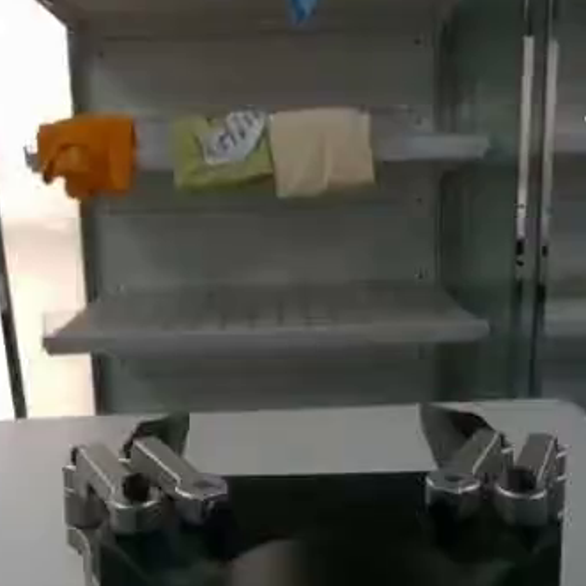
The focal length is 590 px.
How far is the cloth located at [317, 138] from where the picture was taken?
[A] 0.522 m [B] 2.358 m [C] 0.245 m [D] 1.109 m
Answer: [D]
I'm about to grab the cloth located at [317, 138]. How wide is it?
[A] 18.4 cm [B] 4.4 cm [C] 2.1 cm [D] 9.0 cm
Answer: [A]
